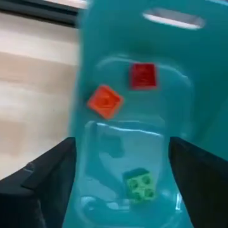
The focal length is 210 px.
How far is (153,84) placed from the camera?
275 millimetres

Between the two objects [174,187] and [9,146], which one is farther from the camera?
[174,187]

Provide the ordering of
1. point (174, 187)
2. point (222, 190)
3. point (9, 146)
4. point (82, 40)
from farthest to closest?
point (174, 187) → point (9, 146) → point (82, 40) → point (222, 190)

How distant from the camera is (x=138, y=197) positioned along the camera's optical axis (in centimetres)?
27.5

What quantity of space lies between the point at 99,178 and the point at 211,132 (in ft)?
0.507

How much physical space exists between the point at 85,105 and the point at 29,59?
0.097m

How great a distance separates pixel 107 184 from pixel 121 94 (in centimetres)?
12.2

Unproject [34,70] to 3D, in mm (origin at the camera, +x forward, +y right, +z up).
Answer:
(273, -107, 58)

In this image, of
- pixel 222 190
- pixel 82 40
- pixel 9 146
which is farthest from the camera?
pixel 9 146

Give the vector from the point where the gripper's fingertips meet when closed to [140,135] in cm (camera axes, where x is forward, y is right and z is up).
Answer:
(17.6, 2.9, -1.2)

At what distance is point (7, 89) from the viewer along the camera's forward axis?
265 millimetres

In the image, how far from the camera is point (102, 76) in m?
0.281

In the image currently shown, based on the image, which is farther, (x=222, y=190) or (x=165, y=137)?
(x=165, y=137)

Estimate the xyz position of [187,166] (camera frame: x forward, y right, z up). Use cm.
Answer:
(8.8, 3.1, -2.2)

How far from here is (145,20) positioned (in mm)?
217

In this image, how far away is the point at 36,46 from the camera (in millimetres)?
276

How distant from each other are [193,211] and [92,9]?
16.7cm

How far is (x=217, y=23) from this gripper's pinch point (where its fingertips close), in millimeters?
175

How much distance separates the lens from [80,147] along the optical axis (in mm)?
267

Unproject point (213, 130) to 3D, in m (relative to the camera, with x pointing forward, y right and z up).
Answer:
(0.257, 0.123, -0.021)

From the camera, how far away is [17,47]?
0.890ft

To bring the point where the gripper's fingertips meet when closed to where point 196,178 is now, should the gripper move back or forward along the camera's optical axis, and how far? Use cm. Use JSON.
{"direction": "back", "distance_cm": 2.8}

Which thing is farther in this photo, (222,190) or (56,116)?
(56,116)

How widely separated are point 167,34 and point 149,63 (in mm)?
45

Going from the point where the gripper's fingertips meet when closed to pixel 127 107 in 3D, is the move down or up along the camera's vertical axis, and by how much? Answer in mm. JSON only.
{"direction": "up", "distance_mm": 26}

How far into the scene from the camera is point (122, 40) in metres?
0.251

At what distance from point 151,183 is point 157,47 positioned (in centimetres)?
17.9
